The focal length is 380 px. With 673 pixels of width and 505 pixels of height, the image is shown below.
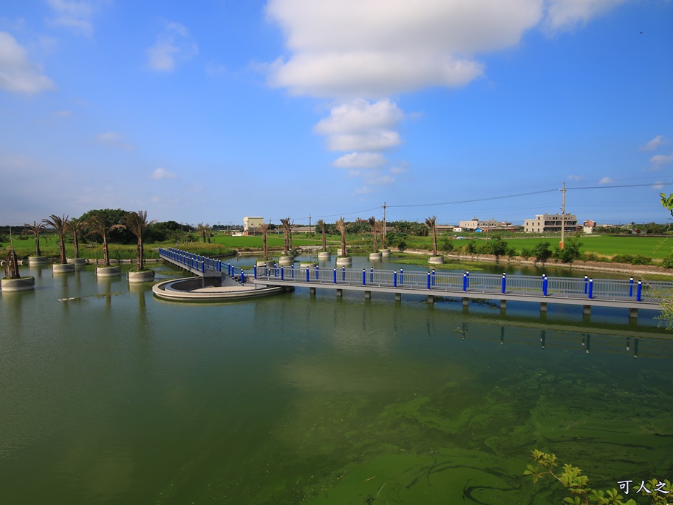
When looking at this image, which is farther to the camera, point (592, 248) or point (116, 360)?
point (592, 248)

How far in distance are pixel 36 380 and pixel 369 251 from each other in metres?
49.2

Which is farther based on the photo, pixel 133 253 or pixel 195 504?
pixel 133 253

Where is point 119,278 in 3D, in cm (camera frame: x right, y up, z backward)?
(-1784, -214, -3152)

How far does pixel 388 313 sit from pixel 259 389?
992cm

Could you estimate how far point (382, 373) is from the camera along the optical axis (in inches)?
451

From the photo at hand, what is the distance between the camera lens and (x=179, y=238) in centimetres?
6684

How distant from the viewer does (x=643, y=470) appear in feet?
23.1

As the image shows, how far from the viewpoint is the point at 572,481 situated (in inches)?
124

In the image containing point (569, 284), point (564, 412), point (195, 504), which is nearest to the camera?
point (195, 504)

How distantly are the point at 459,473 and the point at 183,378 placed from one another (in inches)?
310

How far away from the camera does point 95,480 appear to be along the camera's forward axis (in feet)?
22.6

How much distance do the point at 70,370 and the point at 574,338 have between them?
17.9 meters

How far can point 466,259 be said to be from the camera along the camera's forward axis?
155 ft

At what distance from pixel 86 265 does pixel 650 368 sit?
46495mm

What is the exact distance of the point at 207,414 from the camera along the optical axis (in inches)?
358

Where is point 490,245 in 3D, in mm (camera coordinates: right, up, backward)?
(18582, 775, -46138)

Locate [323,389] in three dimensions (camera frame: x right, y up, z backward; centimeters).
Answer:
(-36, -374, -1047)

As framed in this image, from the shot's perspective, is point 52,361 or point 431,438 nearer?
point 431,438

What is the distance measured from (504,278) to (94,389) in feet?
57.0

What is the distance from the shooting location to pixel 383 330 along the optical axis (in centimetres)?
1612

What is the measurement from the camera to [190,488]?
6676 mm

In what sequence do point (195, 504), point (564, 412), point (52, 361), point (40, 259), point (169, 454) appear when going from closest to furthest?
1. point (195, 504)
2. point (169, 454)
3. point (564, 412)
4. point (52, 361)
5. point (40, 259)
